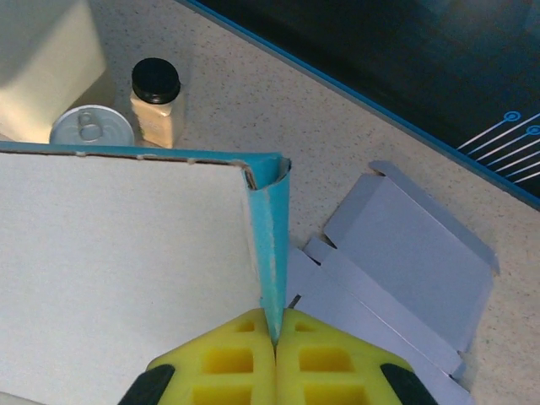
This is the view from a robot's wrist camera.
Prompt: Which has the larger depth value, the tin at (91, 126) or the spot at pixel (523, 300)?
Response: The spot at pixel (523, 300).

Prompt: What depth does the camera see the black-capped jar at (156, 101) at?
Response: ~30.6 cm.

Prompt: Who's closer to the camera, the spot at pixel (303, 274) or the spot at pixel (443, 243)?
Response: The spot at pixel (303, 274).

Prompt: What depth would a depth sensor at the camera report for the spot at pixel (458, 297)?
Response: ~43.0 cm.

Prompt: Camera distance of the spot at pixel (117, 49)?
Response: ~41.6 cm.

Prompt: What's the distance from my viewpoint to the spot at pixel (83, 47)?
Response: ~29.4 cm.

